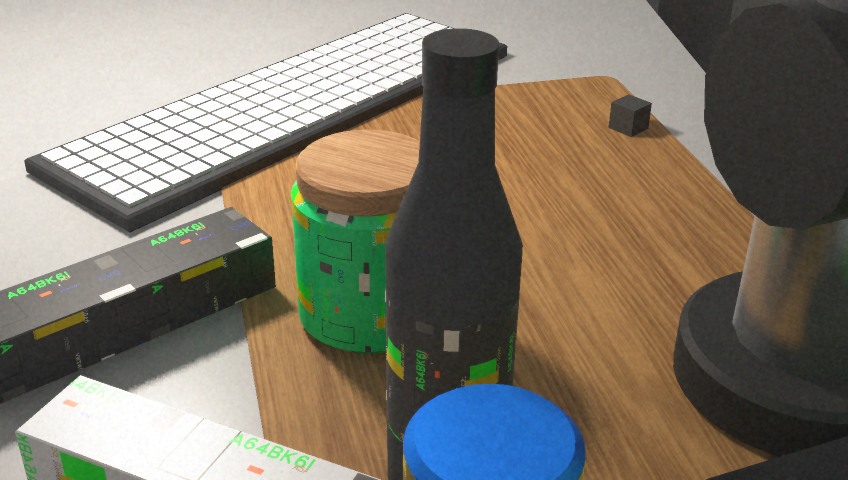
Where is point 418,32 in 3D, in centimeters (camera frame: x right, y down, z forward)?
(-0.5, -20.1, 101.0)

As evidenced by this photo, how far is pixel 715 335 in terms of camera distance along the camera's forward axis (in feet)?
1.88

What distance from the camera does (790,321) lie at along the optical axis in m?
0.53

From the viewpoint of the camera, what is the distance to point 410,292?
0.44m

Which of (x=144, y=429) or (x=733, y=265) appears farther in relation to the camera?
(x=733, y=265)

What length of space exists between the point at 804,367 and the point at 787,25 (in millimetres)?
183

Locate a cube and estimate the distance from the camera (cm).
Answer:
(630, 115), 84.7 cm

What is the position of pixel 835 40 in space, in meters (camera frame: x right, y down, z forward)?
(0.173, -0.084, 0.439)

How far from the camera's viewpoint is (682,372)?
1.894 feet

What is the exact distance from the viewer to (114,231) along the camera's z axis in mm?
727

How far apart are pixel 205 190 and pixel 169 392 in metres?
0.22

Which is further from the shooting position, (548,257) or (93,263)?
(548,257)

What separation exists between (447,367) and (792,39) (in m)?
0.21

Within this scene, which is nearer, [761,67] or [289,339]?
[761,67]

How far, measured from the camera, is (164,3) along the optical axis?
112.0 cm

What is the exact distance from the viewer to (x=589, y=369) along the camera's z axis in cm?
60.1

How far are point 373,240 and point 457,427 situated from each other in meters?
0.20

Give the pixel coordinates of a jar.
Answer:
(348, 232)

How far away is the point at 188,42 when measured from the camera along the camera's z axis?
3.367ft
